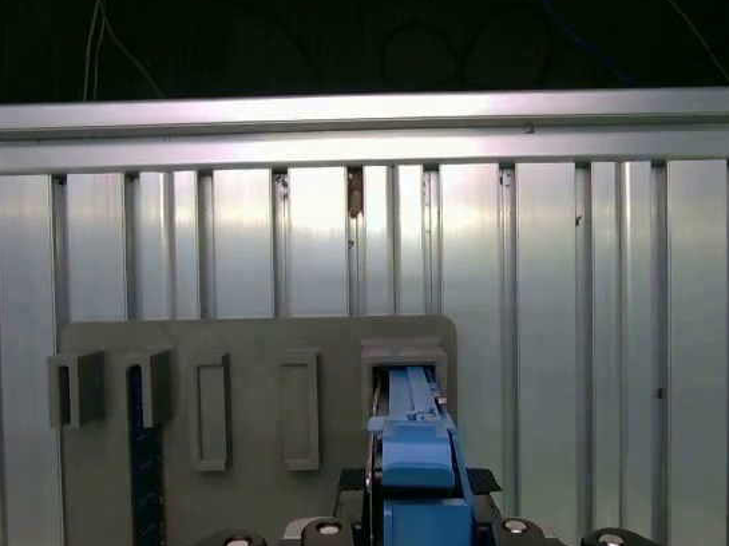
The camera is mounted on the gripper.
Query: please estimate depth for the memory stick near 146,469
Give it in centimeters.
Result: ~26.2 cm.
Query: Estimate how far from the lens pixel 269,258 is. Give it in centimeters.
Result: ~28.4 cm.
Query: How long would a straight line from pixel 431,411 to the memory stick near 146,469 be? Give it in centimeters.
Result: ~16.9 cm.
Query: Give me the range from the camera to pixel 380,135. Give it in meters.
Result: ~0.283 m.
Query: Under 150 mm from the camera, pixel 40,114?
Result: No.
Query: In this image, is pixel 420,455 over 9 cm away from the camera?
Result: Yes.
